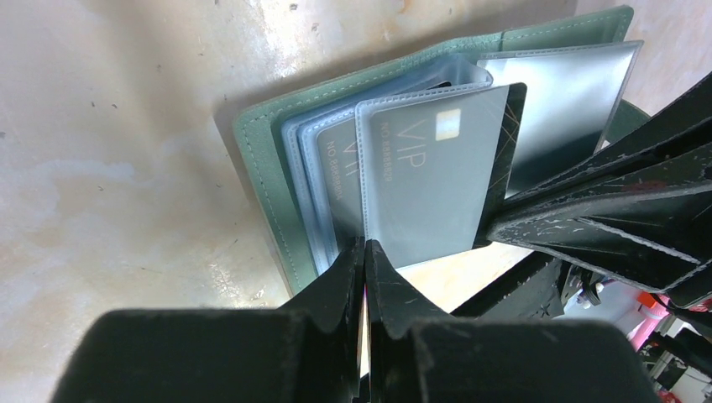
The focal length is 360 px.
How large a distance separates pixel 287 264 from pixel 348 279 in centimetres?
5.0

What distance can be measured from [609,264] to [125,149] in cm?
18.9

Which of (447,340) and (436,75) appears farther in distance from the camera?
(436,75)

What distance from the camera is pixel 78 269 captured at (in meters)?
0.103

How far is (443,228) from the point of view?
0.157m

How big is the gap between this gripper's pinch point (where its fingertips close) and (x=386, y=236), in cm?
1.1

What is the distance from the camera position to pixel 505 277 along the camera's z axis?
0.985ft

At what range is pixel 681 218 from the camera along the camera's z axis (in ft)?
0.470

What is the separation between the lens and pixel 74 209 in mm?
95

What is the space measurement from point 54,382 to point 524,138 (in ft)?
0.617

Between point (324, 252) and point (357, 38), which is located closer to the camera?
point (357, 38)

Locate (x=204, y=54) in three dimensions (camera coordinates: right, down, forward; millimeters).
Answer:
(-42, -39, 96)

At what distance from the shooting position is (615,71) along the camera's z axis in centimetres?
13.7

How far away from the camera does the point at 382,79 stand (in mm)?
121

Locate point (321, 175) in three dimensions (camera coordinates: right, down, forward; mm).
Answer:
(-13, -9, 120)

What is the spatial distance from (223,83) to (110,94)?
0.090 ft

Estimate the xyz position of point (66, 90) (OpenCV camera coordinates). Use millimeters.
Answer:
(-69, -26, 83)

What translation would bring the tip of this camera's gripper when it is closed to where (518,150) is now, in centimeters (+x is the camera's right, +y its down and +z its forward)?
(6.5, -4.0, 0.1)

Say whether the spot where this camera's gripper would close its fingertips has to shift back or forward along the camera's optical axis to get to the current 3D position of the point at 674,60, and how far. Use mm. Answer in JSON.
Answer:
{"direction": "forward", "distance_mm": 121}

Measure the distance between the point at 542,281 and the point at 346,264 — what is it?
0.287 meters

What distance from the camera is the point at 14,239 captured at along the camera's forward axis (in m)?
0.091

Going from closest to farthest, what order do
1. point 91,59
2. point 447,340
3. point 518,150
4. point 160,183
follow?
1. point 447,340
2. point 91,59
3. point 160,183
4. point 518,150

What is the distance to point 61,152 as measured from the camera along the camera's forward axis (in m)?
0.088

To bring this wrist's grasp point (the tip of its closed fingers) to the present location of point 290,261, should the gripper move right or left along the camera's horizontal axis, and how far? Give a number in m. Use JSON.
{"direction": "left", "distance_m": 0.028}

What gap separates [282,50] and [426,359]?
9.9 cm

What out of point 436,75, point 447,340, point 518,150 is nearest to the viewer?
point 447,340

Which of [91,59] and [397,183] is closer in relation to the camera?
[91,59]
